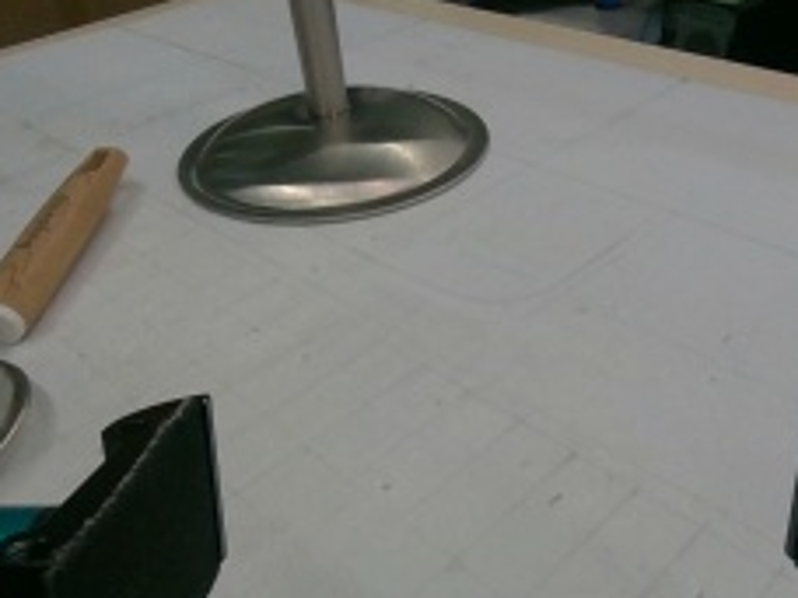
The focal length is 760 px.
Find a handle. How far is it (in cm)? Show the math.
Pixel: (22, 285)
Endpoints: (26, 228), (75, 261)
Size in pixels = sqrt((75 - 26)**2 + (261 - 228)**2) = 59 px
True size ~ 2.1 cm
Depth = focal length * true size / size in pixels = 760 * 2.1 / 59 = 27.1 cm
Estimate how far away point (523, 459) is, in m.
0.207
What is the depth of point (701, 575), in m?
0.176
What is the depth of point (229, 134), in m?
0.377
